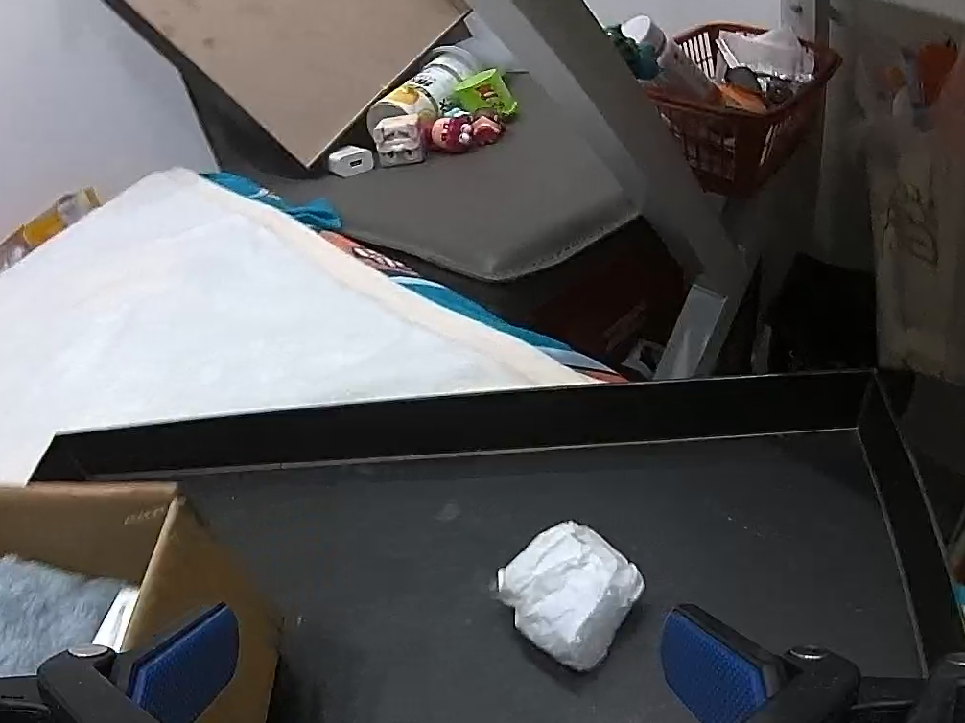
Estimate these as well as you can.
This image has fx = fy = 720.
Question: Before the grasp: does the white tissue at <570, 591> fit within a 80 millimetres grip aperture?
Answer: yes

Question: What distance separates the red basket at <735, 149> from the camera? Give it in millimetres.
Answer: 426 millimetres

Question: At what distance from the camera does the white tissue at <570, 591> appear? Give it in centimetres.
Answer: 22 centimetres

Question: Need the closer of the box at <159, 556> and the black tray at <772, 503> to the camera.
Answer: the box

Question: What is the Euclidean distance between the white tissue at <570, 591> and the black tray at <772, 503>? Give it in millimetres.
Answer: 93 millimetres

